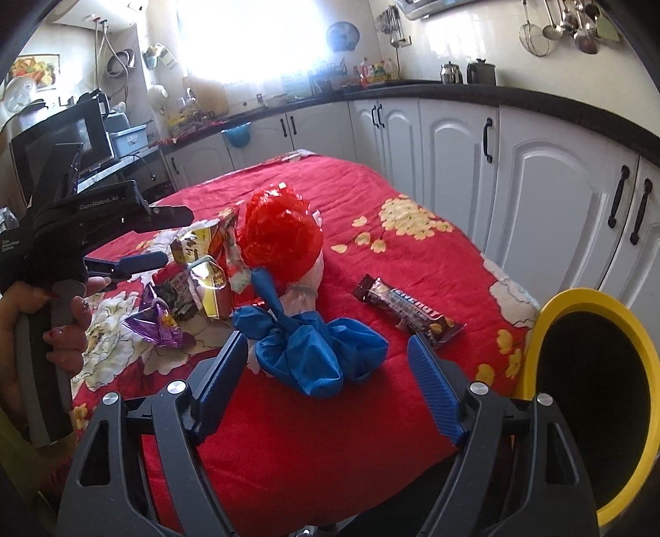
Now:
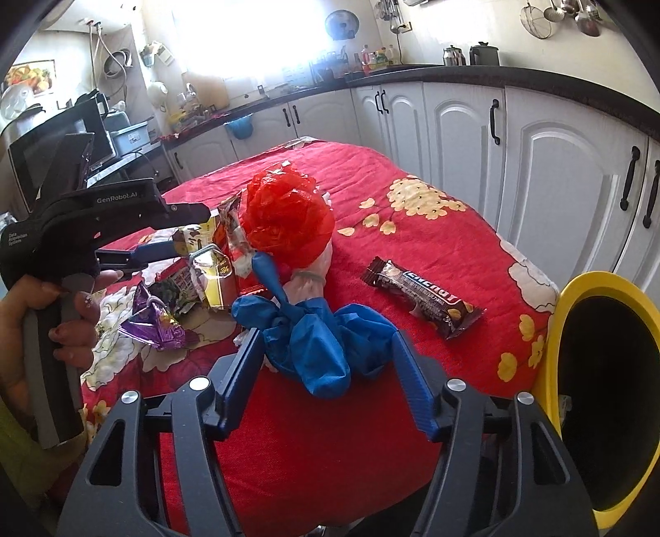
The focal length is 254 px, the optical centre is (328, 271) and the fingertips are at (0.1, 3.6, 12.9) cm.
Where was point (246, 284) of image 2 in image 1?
[245, 296]
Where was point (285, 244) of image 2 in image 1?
[277, 259]
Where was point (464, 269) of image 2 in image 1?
[447, 287]
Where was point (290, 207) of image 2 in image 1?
[283, 226]
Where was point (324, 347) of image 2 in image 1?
[320, 353]
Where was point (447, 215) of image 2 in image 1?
[434, 235]
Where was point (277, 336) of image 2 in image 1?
[274, 344]
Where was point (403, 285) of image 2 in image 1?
[390, 301]
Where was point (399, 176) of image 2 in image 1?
[391, 196]
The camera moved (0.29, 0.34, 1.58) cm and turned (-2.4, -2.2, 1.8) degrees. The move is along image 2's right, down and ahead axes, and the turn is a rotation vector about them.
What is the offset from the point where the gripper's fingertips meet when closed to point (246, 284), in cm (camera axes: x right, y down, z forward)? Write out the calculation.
In image 1: (245, 296)
Lens distortion: small
Without the rotation = (245, 296) rotated by (2.4, 2.2, -1.8) degrees = (257, 287)
Shift in x = 257 − 246 = 11 px
Pixels from centre = 257 − 328 = -71 px
Depth = (focal length × move right − pixels from centre × move ahead) / shift = (254 × 0.29 − (-71) × 1.58) / 11 = (73.66 − (-112.18)) / 11 = 185.84 / 11 = 16.9 cm
Right of the camera ≈ -5.7 cm
Down from the camera ≈ 0.9 cm
From the fingertips = (right, down, depth) − fingertips = (-5.7, 0.9, 16.9) − (0.1, 3.6, 12.9) = (-5.8, -2.7, 4.0) cm
If I closed now, would that point be between the fingertips? no
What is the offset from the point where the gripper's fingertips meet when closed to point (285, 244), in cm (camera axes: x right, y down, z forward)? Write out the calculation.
In image 1: (277, 259)
Lens distortion: small
Without the rotation = (277, 259) rotated by (2.4, 2.2, -1.8) degrees = (286, 250)
Shift in y = 250 − 244 = 6 px, too small to triangulate
Depth ≈ 13.8 cm
Right of the camera = (x − centre x) × depth / focal length = (285 − 328) × 13.8 / 254 = -2.3 cm
Down from the camera = (y − centre y) × depth / focal length = (244 − 271) × 13.8 / 254 = -1.5 cm
From the fingertips = (right, down, depth) − fingertips = (-2.3, -1.5, 13.8) − (0.1, 3.6, 12.9) = (-2.4, -5.1, 0.9) cm
If I closed now, would that point be between the fingertips? no
